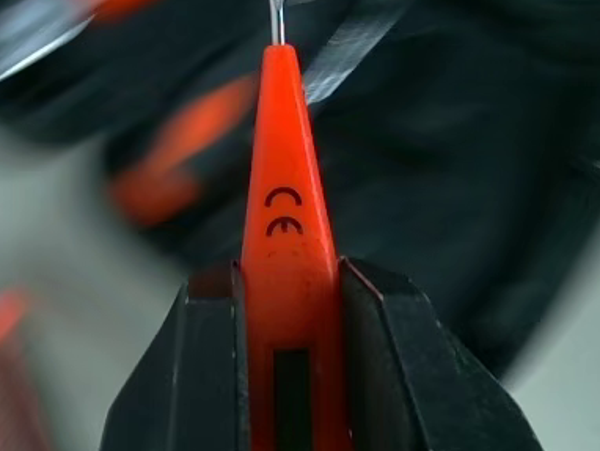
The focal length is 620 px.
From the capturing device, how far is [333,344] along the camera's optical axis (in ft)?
0.28

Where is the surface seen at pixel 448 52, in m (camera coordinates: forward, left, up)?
(0.217, -0.050, 0.058)

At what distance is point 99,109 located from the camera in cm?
18.7

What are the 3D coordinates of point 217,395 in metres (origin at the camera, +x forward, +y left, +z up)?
(0.062, 0.008, -0.017)

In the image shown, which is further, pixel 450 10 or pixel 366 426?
pixel 450 10

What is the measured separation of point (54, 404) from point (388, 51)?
0.15 meters

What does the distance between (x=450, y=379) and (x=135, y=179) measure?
0.448ft

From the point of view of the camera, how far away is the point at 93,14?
0.660ft

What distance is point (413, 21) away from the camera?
8.68 inches

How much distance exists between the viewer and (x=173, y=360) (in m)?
0.07

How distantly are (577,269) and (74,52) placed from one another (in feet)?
0.56

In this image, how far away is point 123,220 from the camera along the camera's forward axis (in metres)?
0.19

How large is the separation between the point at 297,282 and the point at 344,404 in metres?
0.02

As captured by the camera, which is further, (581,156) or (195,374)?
(581,156)

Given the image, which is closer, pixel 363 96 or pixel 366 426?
pixel 366 426

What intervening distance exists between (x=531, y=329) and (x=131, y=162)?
0.418 ft

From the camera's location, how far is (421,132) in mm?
204

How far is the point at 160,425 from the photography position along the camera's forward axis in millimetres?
60

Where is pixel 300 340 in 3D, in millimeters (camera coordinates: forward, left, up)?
(86, 0, -16)

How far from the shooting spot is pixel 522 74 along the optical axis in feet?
0.71

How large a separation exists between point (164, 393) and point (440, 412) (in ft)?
0.09

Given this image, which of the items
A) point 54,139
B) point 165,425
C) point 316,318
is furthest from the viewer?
point 54,139

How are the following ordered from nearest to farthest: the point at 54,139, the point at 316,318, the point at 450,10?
the point at 316,318 → the point at 54,139 → the point at 450,10
